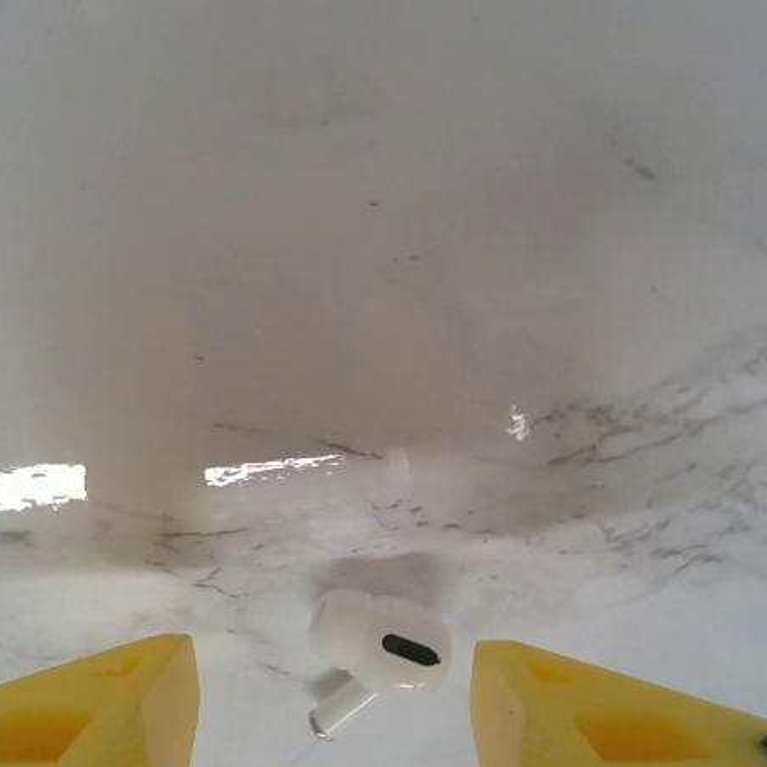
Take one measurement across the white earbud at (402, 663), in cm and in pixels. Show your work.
Physical size ≈ 1.9 cm
Opposite edges: (331, 663), (448, 663)
Apparent size = 448 − 331 = 117 px
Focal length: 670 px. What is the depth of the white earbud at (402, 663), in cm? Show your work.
Distance from the camera = focal length × physical size / apparent size = 670 × 1.9 / 117 = 10.9 cm
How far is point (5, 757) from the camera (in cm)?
7.0
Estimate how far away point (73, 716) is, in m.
0.07
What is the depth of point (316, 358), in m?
0.09
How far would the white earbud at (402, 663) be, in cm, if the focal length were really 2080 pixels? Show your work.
Distance from the camera = focal length × physical size / apparent size = 2080 × 1.9 / 117 = 33.8 cm
